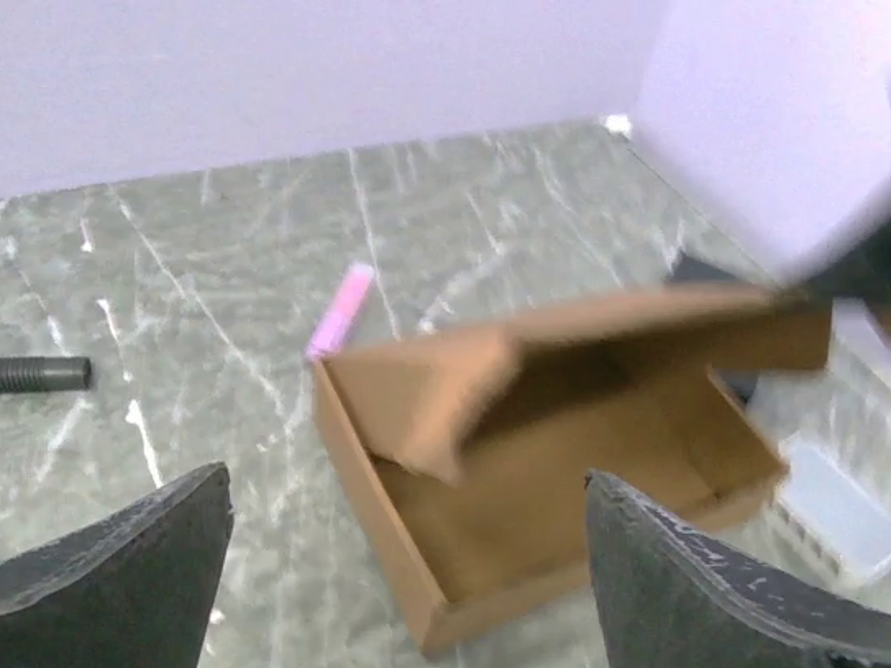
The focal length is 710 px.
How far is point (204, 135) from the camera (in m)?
0.675
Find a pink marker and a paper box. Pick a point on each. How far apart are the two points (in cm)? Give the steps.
Pink marker: pixel (347, 315), depth: about 56.9 cm
Paper box: pixel (612, 361), depth: about 58.2 cm
Gap across the image: about 21.9 cm
Depth gap = 58.2 - 56.9 = 1.3 cm
Total distance = sqrt(gap across the image^2 + depth gap^2) = sqrt(21.9^2 + 1.3^2) = 21.9 cm
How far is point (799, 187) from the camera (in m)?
0.717
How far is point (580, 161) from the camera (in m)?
0.799
